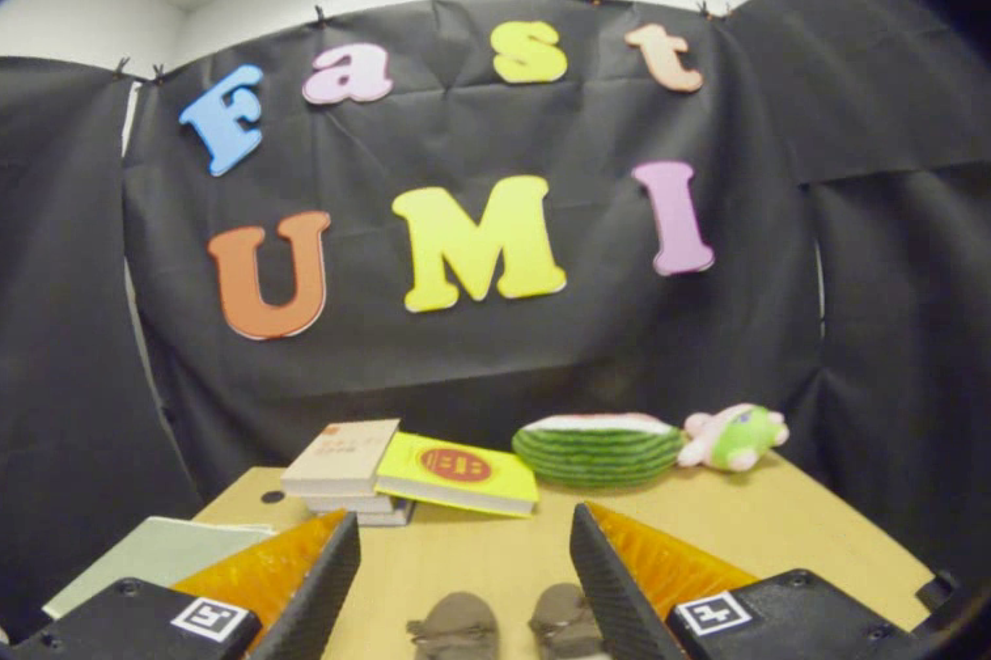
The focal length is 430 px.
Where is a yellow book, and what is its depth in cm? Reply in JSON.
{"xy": [432, 470], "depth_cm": 67.1}
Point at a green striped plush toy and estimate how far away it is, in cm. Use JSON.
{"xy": [589, 451], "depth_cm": 65.5}
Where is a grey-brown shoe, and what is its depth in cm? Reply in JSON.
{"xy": [560, 612], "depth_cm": 33.6}
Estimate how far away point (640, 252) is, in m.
0.896
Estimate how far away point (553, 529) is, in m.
0.582
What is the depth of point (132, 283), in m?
0.945
